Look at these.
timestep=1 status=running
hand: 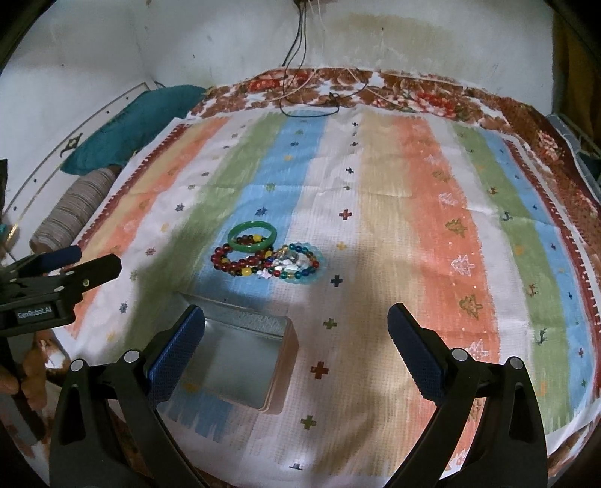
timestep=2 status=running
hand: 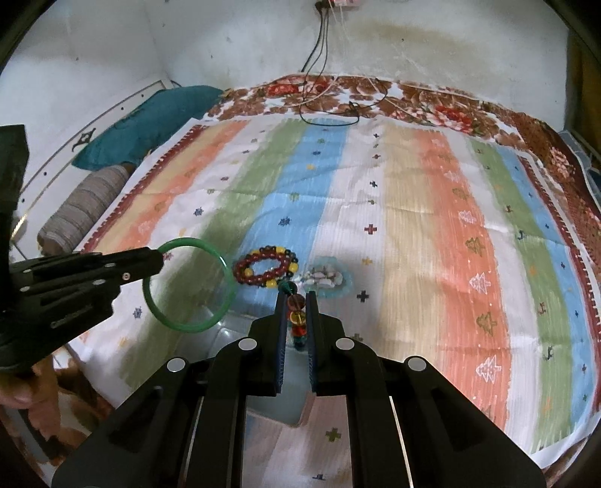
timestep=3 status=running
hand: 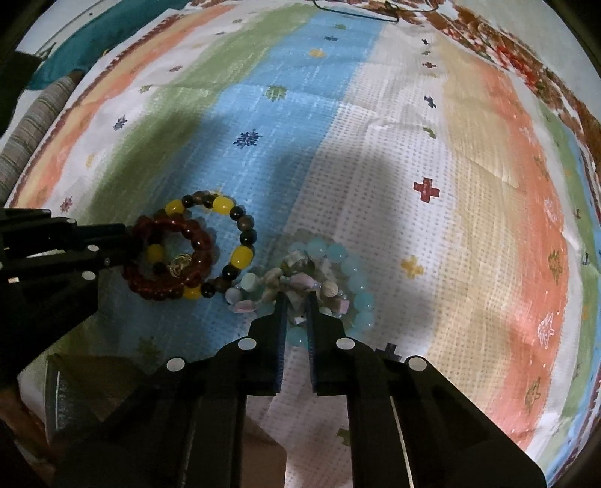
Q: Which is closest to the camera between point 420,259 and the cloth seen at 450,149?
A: point 420,259
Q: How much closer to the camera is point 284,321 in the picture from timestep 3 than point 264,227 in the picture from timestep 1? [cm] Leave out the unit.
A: 26
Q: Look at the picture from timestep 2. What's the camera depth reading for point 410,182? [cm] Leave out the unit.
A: 41
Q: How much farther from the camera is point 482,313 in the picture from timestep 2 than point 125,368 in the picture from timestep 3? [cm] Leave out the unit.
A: 12
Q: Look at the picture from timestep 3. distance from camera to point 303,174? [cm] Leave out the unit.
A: 15
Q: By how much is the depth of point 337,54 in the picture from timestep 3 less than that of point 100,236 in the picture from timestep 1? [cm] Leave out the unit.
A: 21
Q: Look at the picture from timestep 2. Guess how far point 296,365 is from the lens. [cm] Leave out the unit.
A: 24
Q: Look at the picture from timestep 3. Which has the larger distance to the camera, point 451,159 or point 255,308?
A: point 451,159
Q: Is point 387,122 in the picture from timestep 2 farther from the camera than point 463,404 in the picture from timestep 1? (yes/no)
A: Yes
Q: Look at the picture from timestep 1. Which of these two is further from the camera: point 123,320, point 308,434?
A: point 123,320
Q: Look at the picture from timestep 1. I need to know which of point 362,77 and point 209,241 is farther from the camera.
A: point 362,77
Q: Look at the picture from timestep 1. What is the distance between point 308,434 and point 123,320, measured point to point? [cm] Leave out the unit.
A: 31
